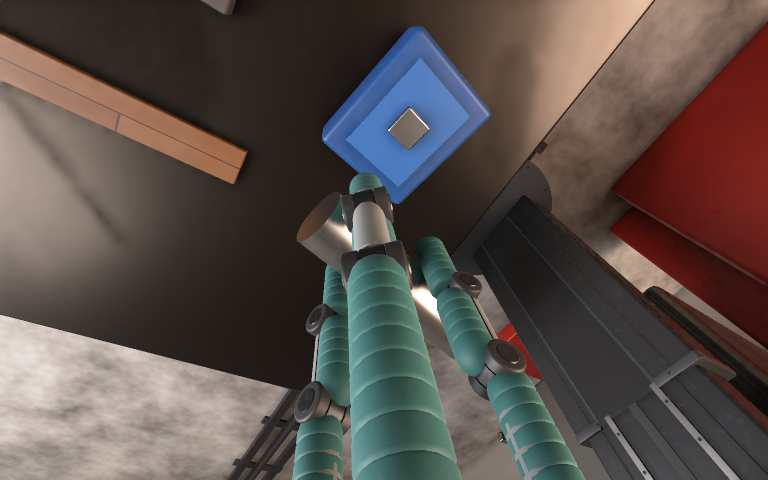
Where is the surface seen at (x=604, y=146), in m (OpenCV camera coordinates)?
(0.815, -0.346, 1.278)

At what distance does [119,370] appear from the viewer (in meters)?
1.602

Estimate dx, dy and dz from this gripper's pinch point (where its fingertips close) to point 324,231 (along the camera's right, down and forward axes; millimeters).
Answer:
(-24, -9, -27)

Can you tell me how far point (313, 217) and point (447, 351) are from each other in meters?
0.110

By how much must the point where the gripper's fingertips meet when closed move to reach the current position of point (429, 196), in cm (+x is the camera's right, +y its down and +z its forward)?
(6.8, -6.9, 33.1)

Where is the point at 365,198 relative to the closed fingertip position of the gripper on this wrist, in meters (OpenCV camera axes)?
(-0.005, -0.020, -0.048)

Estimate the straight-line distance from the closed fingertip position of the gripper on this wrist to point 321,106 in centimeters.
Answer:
31.3

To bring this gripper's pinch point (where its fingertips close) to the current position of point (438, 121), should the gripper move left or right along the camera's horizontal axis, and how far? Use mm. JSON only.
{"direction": "right", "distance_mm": 64}

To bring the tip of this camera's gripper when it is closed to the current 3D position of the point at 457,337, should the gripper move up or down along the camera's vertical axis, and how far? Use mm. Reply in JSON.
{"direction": "down", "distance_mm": 32}

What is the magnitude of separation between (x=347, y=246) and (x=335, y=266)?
14mm

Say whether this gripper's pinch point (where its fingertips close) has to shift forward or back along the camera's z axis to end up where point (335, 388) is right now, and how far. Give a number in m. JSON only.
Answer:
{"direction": "back", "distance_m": 0.051}

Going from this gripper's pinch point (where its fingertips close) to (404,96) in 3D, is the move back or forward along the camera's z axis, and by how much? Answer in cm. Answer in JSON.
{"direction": "forward", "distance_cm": 20.1}

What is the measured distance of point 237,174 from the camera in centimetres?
45.3

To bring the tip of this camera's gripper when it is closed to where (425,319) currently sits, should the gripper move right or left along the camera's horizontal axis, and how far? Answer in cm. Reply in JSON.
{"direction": "right", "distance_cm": 2.3}

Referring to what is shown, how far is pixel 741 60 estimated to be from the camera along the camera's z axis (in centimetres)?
112.4

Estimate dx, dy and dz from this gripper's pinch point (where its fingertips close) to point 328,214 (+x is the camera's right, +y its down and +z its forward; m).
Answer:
(-0.023, -0.016, -0.024)

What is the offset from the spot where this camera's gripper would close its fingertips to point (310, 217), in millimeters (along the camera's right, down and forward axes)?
(-34, -16, -7)

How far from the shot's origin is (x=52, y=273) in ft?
1.663

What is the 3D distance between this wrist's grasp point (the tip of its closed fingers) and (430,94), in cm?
26.6
